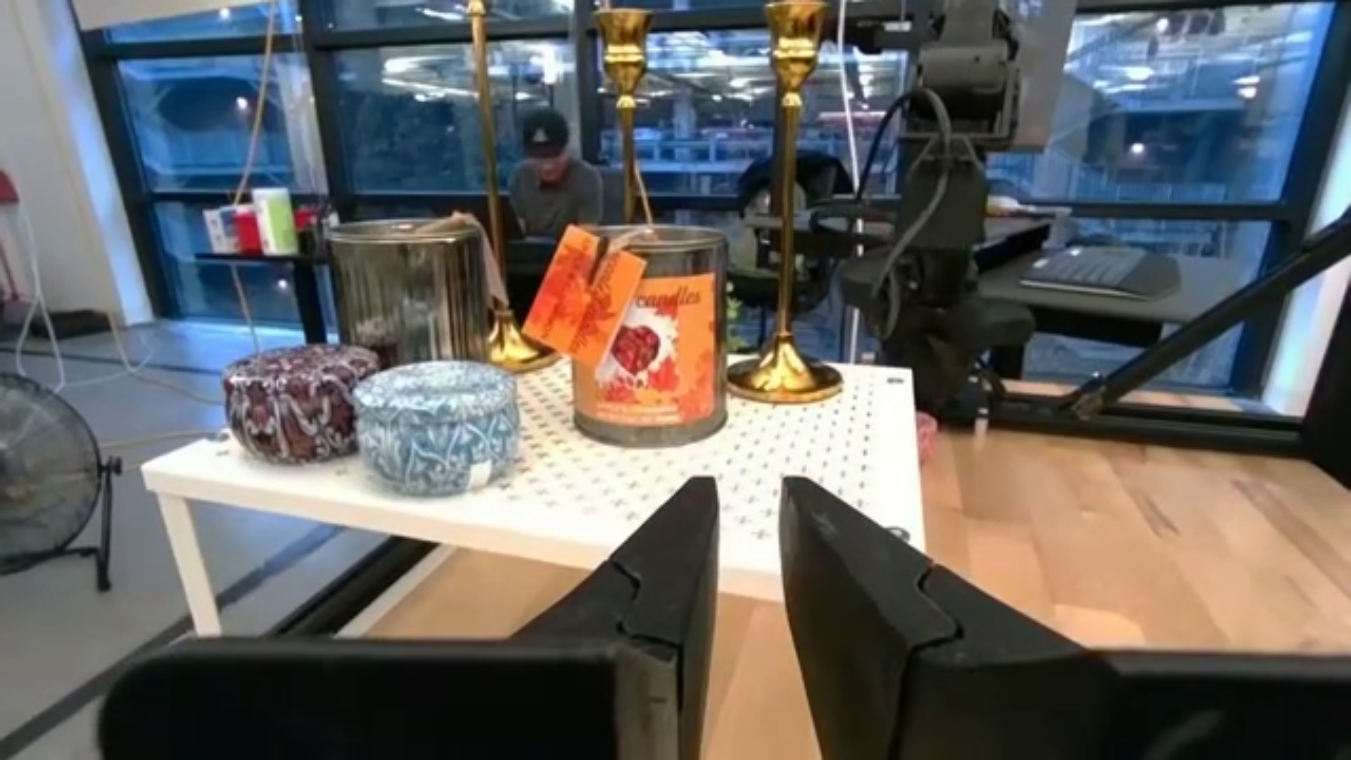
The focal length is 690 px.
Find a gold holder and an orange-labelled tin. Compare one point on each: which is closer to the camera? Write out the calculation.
Gold holder: pixel (782, 378), depth ≈ 37.0 cm
Orange-labelled tin: pixel (649, 400), depth ≈ 30.6 cm
Depths: 30.6 < 37.0
Closer to the camera: orange-labelled tin
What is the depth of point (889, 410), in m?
0.363
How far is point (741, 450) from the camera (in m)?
0.314
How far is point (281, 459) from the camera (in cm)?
28.9
